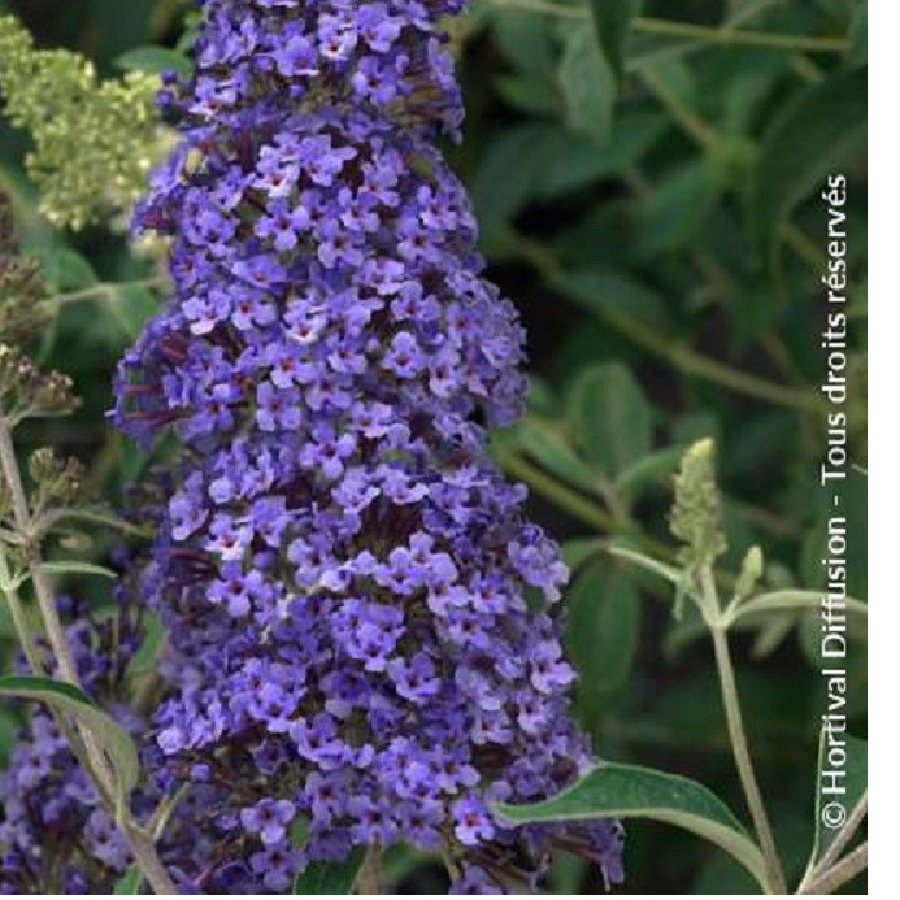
**Question:** Identify whichever of the surface at [66, 208] and the green leaf at [643, 804] lies farther from the camera. Answer in a sentence.
**Answer:** Between the surface at [66, 208] and the green leaf at [643, 804], the one lying at greater depth is the surface at [66, 208].

**Question:** How far off is the surface at [377, 159] from whoever took this picture, in cm? Answer in a sentence.
**Answer:** Along the camera's viewing axis, the surface at [377, 159] is 70.0 cm out.

**Question:** Guess how far the green stem at [50, 607] is from the lens. Measure in cm. Answer in a sentence.
**Answer:** The green stem at [50, 607] appears at a camera distance of 70.3 cm.

**Question:** Does the tapered flower cone fall at a range of less than 40 cm from the camera?
**Answer:** nope

**Question:** Find the depth of the green flower panicle at [46, 98]. Measure in cm. Answer in a sentence.
**Answer:** The depth of the green flower panicle at [46, 98] is 79.0 cm.

**Question:** What is the true 3D distance from the green stem at [50, 607] to the green flower panicle at [46, 98], in cm? Answer in a sentence.
**Answer:** The segment joining the green stem at [50, 607] and the green flower panicle at [46, 98] has a length of 12.6 cm.

**Question:** Does the surface at [17, 546] fall at a range of less than 30 cm from the camera?
**Answer:** nope

**Question:** Say the depth of the surface at [212, 479]. Measure in cm. Answer in a sentence.
**Answer:** The surface at [212, 479] appears at a camera distance of 70.4 cm.

